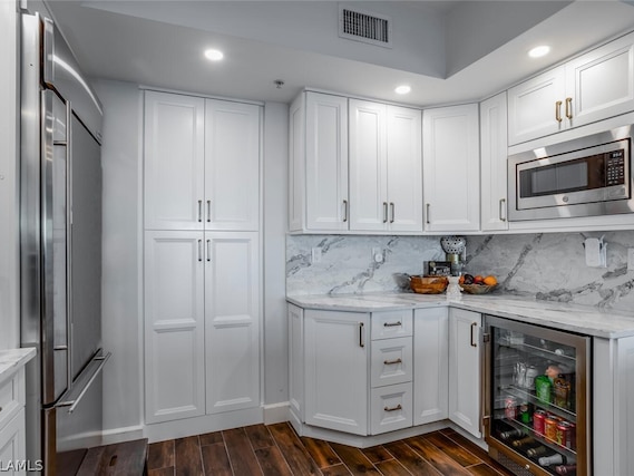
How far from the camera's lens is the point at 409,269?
10.8ft

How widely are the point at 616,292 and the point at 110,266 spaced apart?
3.09 meters

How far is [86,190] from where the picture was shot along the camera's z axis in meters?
1.94

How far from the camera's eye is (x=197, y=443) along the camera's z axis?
100 inches

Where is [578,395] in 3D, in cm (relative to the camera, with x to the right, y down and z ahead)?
(123, 74, 181)

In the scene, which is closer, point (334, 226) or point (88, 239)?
point (88, 239)

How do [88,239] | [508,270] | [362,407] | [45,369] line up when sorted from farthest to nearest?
[508,270]
[362,407]
[88,239]
[45,369]

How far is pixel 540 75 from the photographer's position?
2.34m

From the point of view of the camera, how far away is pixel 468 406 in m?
2.44

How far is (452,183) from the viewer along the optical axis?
115 inches

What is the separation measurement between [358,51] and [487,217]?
57.4 inches

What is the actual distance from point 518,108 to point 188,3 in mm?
2061

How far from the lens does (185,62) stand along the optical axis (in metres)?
2.27

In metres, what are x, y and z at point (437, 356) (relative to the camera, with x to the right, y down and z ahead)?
(0.81, 0.79, 2.58)

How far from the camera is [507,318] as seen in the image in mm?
2155

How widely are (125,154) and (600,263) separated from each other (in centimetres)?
305

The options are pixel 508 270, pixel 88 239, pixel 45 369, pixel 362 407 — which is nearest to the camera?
pixel 45 369

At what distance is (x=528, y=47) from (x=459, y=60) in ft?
1.32

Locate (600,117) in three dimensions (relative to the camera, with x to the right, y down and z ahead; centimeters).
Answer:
(148, -63, 200)

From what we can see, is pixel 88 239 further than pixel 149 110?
No

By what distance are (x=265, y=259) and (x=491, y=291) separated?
1777mm

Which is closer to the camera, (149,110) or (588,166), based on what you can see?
(588,166)

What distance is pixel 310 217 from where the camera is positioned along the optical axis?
104 inches
